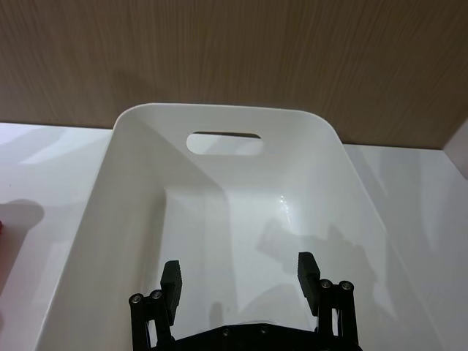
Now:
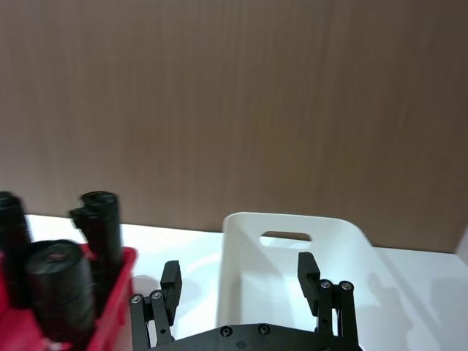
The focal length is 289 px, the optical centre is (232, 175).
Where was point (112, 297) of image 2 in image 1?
out of view
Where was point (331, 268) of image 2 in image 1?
[290, 180]
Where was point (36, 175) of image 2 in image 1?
out of view
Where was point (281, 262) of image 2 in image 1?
[223, 175]
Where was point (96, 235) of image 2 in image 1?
out of view
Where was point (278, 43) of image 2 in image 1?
out of view
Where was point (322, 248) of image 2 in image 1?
[278, 155]
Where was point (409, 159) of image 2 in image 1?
[422, 13]
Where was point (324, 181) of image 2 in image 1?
[290, 53]
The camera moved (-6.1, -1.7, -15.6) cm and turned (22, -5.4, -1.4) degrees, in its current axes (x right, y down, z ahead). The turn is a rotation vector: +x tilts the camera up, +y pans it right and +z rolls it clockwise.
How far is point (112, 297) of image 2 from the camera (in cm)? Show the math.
Same point in image 1: out of view, so can't triangulate
Depth ≈ 32.9 cm
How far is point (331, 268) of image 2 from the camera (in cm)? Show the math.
Same point in image 1: (290, 180)
Lens distortion: small
Without the rotation = (290, 180) rotated by (-22, 5.4, 1.4) degrees = (324, 301)
Shift in y = 301 - 268 = 33 px
Pixels from centre = 301 - 175 = 126 px
Depth = (focal length · move down - pixels from centre · move ahead) / shift = (289 · (-1.7) - 126 · (-15.6)) / 33 = (-491.3 - (-1965.6)) / 33 = 1474.3 / 33 = 44.7 cm
